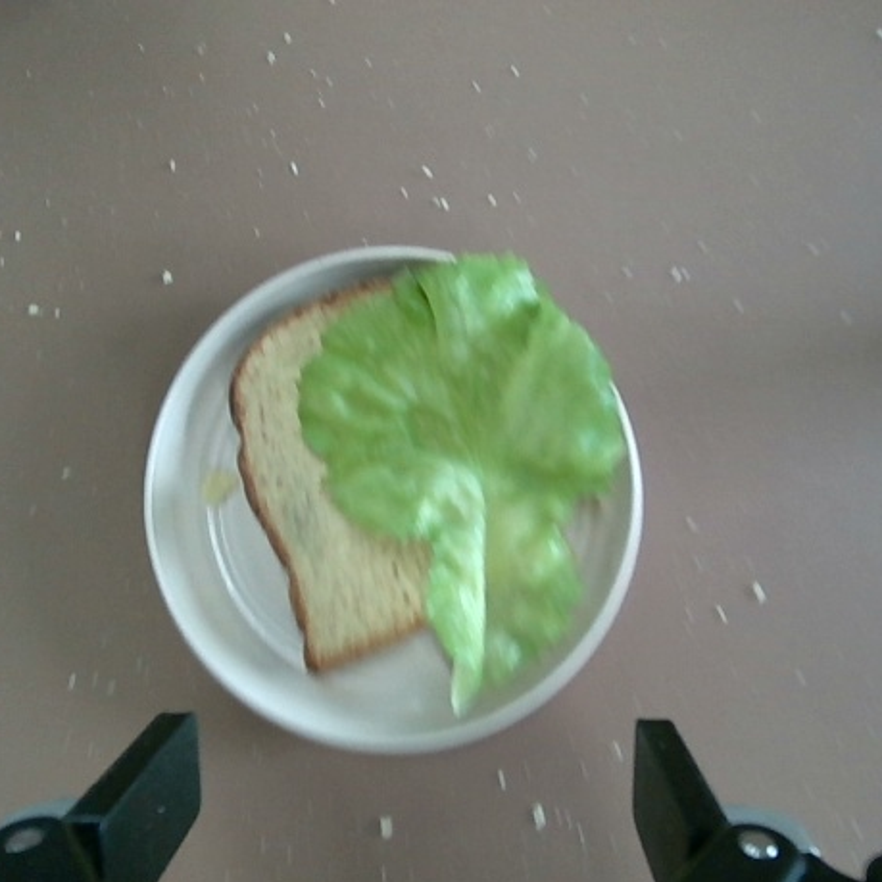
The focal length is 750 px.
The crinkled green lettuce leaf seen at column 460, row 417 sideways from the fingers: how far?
7 mm right
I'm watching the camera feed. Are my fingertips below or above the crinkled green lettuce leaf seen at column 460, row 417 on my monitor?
below
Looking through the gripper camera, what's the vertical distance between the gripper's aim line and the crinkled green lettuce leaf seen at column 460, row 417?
63 mm up
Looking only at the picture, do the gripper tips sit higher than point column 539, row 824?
yes
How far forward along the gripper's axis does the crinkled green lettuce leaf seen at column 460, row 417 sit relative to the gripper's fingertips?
138 mm
